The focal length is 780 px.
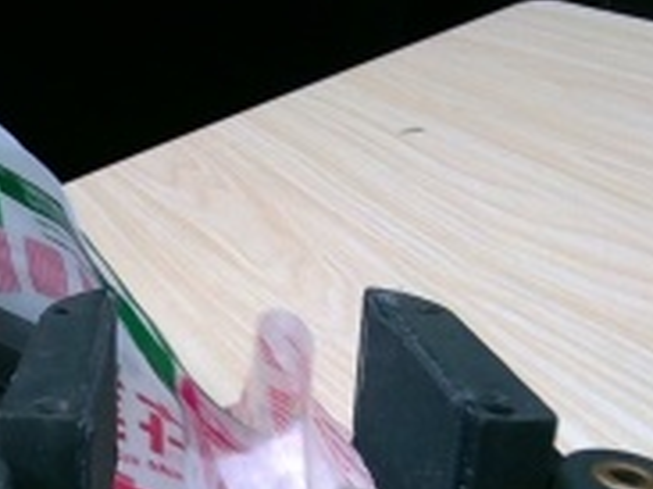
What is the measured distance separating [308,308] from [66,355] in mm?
298

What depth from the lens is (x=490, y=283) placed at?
0.380 metres

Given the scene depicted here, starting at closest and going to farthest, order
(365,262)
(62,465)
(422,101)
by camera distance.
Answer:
(62,465) → (365,262) → (422,101)

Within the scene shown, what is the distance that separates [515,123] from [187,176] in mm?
203

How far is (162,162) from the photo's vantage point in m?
0.516

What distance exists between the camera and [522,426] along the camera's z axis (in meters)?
0.075

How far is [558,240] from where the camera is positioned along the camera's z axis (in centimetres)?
40.4

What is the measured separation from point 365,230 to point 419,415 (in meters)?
0.343

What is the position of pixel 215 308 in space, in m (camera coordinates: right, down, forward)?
(-0.055, 0.032, 0.381)

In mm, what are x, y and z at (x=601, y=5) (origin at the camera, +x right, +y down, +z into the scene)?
(481, -428, 1555)

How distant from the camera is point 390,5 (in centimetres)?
145.2

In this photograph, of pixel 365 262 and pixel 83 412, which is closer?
pixel 83 412

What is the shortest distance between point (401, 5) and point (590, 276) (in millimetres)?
1191

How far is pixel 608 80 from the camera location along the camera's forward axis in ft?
1.780

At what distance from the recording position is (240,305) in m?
0.383

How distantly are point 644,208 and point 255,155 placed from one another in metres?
0.223

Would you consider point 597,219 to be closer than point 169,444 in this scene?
No

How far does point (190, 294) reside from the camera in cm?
39.2

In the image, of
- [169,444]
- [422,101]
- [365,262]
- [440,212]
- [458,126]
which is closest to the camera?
[169,444]

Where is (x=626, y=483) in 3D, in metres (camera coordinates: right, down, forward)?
(0.026, 0.021, 0.073)

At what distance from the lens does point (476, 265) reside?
393mm

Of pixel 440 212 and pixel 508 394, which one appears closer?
pixel 508 394

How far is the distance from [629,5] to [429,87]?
1.133 meters
